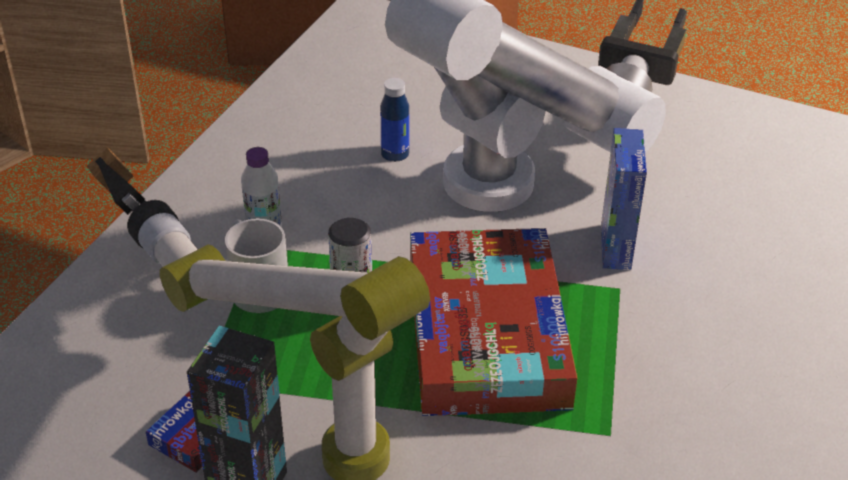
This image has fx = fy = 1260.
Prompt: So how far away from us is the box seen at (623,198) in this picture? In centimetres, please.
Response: ~163 cm

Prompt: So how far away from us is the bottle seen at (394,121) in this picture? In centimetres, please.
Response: ~184 cm

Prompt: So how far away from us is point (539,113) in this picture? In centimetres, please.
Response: ~175 cm

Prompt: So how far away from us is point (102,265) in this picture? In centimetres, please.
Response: ~171 cm

